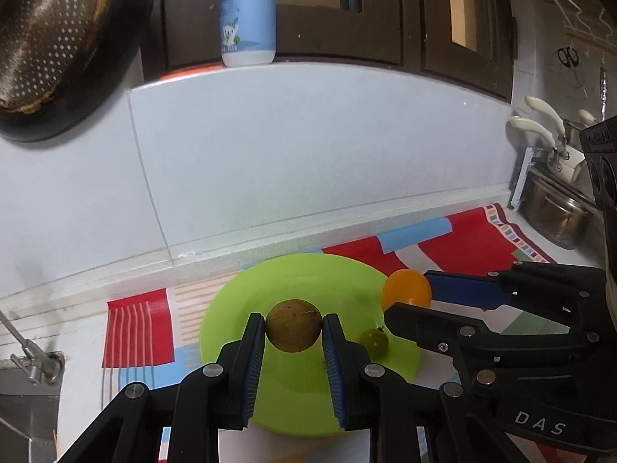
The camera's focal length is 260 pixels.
<question>Would an on-camera flash light the brownish round fruit at x=294, y=322 more strongly than the green fruit at x=376, y=341?</question>
<answer>yes</answer>
<question>Which direction should the brownish round fruit at x=294, y=322 be pushed, toward the camera or away from the camera, so it ends up the same distance from the lens as the green fruit at x=376, y=341?</question>
<answer>away from the camera</answer>
